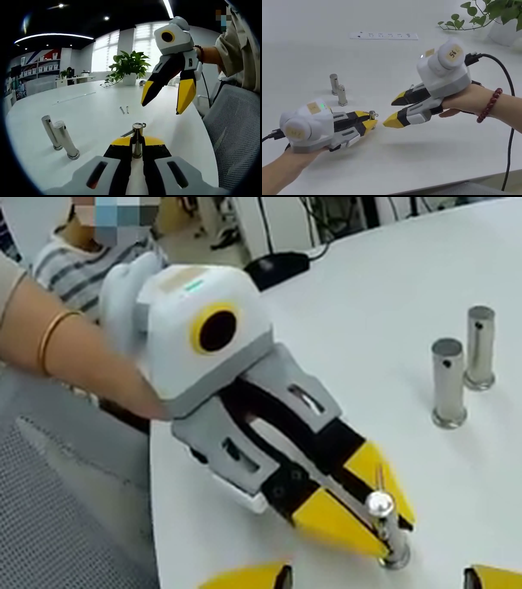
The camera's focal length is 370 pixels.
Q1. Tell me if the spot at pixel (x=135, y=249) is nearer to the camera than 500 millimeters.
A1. no

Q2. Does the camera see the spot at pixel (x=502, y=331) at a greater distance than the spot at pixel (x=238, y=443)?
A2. yes

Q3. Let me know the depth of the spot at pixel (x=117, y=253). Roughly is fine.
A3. 822 millimeters or so.

